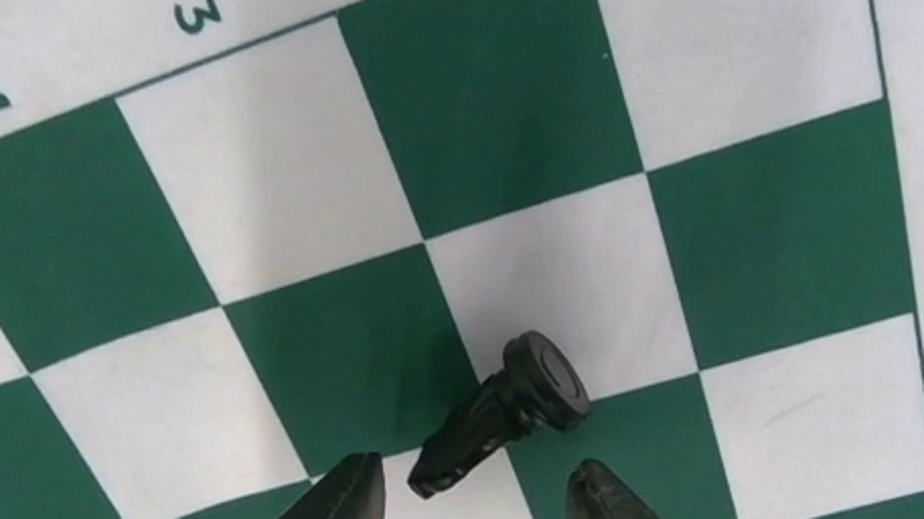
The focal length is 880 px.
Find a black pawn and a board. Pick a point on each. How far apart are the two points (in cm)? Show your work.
Black pawn: at (535, 394), depth ≈ 14.5 cm
Board: at (106, 252), depth ≈ 14.6 cm
Offset in the image plane ≈ 7.5 cm
Depth offset = 14.6 − 14.5 = 0.1 cm
Total distance = √(offset in the image plane² + depth offset²) = √(7.5² + 0.1²) = 7.5 cm
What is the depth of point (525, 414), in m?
0.15
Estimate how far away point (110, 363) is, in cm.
15.5
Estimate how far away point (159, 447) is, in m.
0.16
